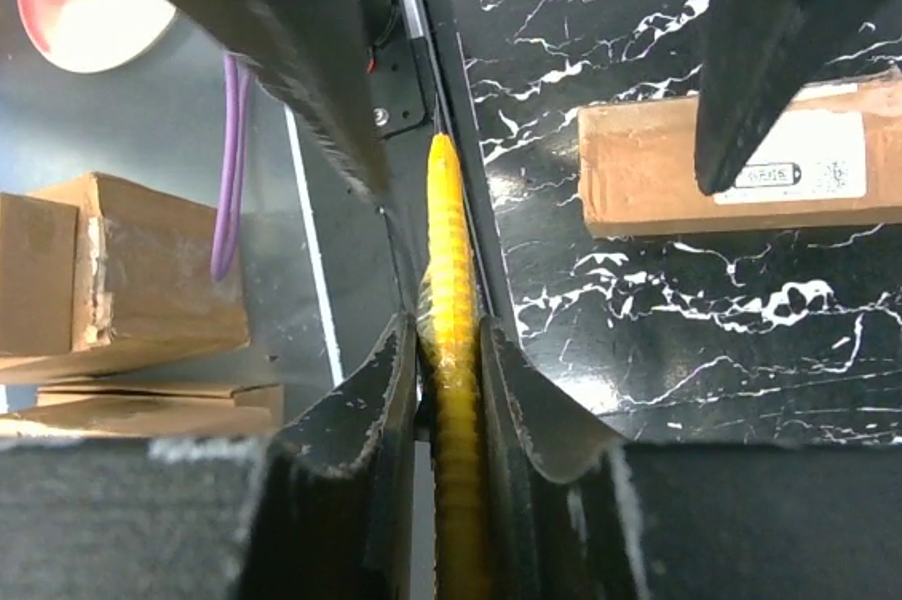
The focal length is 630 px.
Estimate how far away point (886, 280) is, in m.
0.385
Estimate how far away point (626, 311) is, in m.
0.427
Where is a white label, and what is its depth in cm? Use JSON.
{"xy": [810, 158], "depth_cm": 33.7}
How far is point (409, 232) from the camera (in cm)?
47.7
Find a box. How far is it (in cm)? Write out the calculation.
Pixel: (5, 243)
Endpoints: (8, 195), (8, 366)
Apparent span = 366 - 195 = 171 px
Physical span ≈ 9.7 cm
Depth = focal length · physical span / apparent span = 630 · 9.7 / 171 = 35.7 cm
